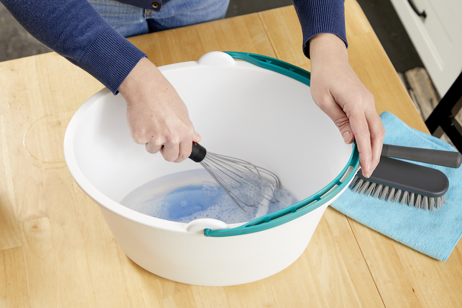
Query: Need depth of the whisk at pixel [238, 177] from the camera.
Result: roughly 767 millimeters
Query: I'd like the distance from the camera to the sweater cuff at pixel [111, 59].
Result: roughly 575 millimeters
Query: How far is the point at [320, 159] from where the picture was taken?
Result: roughly 673 millimeters
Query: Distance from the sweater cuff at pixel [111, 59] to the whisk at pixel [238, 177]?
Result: roughly 274 millimeters
